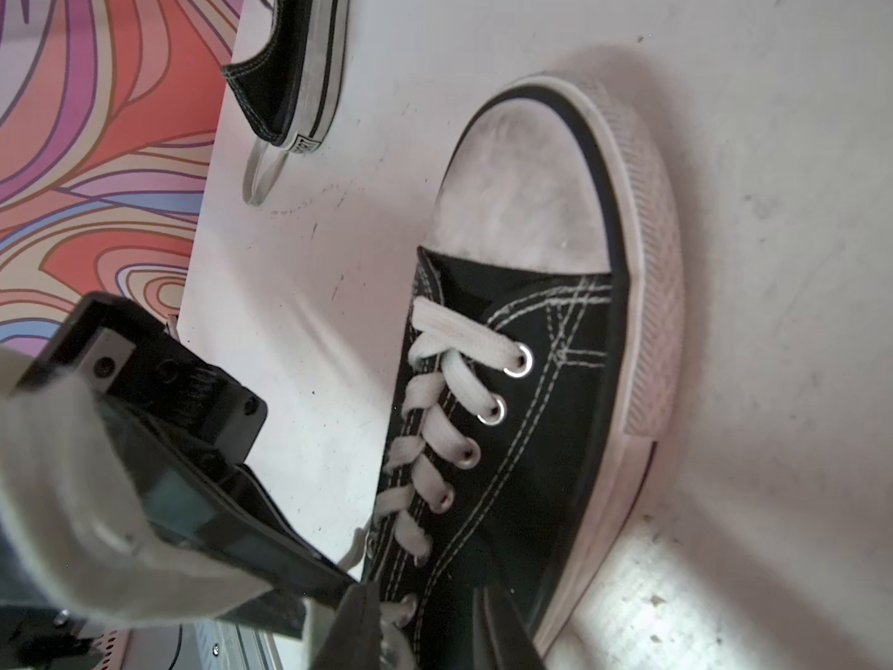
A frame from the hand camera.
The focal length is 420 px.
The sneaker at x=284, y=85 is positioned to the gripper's left.
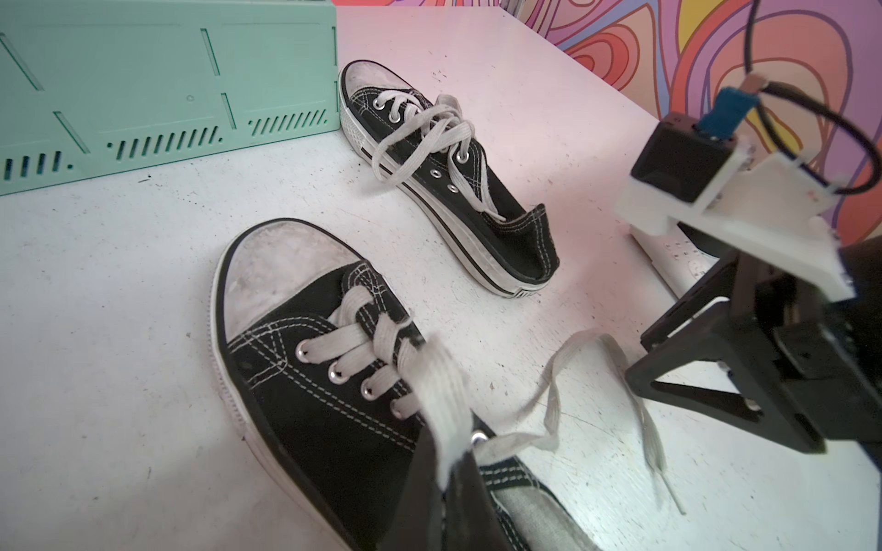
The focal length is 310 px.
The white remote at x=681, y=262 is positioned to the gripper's right.
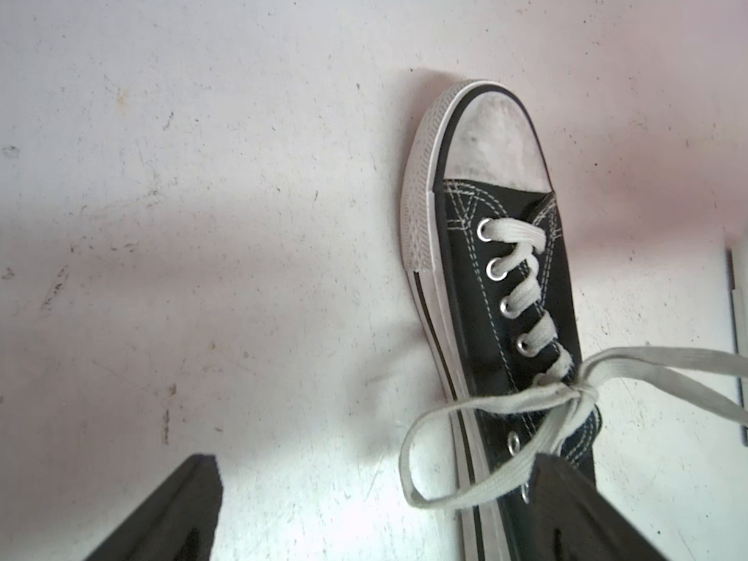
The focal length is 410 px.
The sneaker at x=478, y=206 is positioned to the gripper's right.
